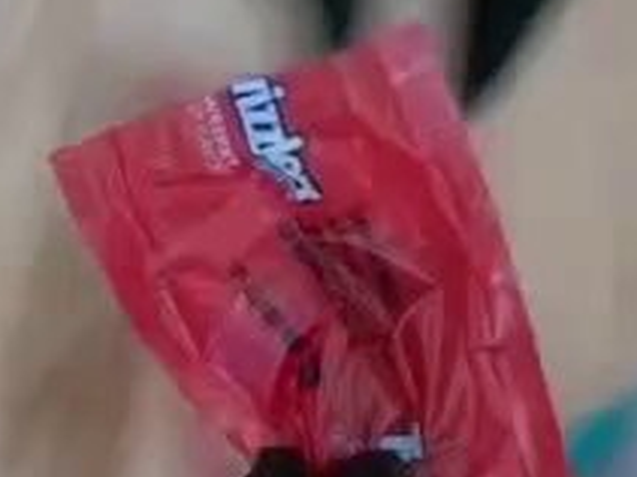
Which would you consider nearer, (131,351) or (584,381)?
(131,351)

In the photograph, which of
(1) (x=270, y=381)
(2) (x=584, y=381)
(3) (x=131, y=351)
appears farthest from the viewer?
(2) (x=584, y=381)

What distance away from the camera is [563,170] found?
292 mm

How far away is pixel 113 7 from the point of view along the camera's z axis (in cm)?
26.9

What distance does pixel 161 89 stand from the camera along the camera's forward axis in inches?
10.33

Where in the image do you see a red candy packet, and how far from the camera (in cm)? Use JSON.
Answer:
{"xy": [300, 279], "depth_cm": 11.5}

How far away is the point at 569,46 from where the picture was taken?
31.5cm

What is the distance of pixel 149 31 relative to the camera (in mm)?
270

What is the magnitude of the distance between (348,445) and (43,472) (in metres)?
0.121

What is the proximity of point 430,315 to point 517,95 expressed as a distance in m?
0.198

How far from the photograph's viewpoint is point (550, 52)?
31.2cm

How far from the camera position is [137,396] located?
0.222 meters

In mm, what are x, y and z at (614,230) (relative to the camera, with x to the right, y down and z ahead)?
(83, -1, 288)

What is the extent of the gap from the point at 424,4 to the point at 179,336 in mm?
210

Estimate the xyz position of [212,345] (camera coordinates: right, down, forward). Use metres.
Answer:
(-0.012, 0.012, 0.111)

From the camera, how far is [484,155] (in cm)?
28.5

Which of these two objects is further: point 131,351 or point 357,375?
point 131,351
